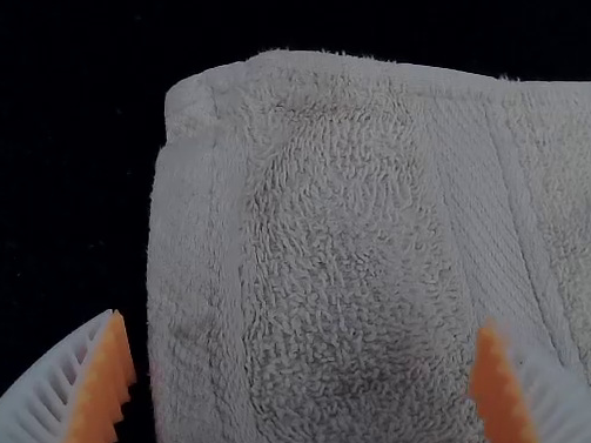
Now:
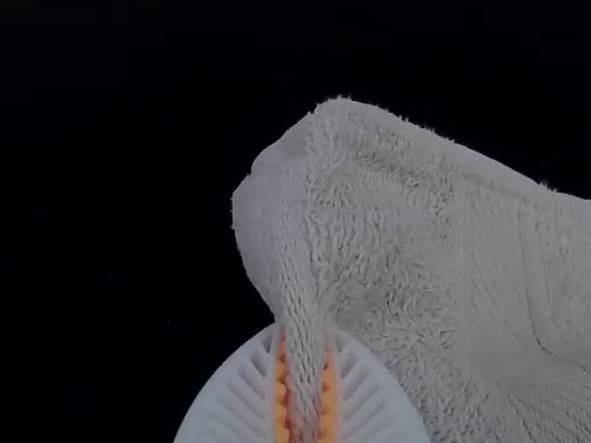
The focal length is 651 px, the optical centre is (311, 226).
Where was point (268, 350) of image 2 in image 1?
moved
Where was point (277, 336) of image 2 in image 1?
moved
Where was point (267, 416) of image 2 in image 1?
moved
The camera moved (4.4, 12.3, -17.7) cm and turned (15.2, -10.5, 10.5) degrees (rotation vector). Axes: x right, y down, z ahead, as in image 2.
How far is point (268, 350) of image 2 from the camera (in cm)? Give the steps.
Match in image 1: it moved, so can't triangulate
Estimated depth ≈ 12.1 cm
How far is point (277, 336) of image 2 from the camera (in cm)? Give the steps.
Match in image 1: it moved, so can't triangulate
Estimated depth ≈ 12.5 cm
